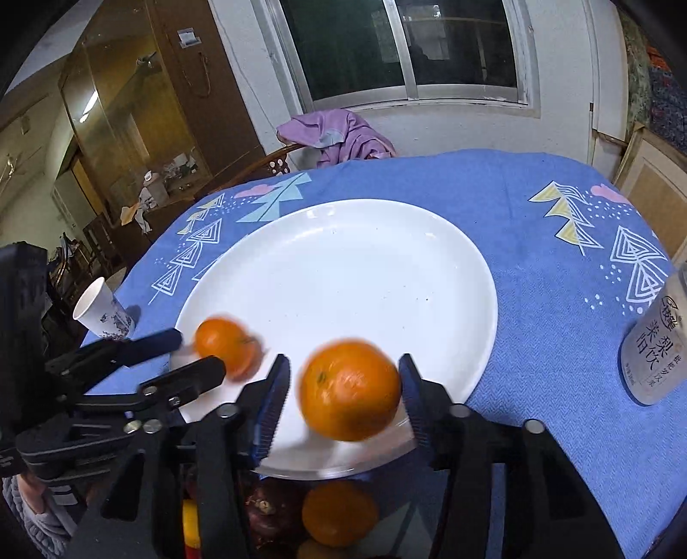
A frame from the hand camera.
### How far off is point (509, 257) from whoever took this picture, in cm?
20.7cm, roughly.

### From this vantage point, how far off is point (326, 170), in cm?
41.3cm, roughly.

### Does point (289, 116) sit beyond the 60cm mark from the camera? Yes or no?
yes

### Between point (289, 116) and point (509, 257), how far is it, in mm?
It's about 1291mm.

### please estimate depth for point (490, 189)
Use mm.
It's 280mm away.

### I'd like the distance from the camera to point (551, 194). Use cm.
That's 24.4cm.

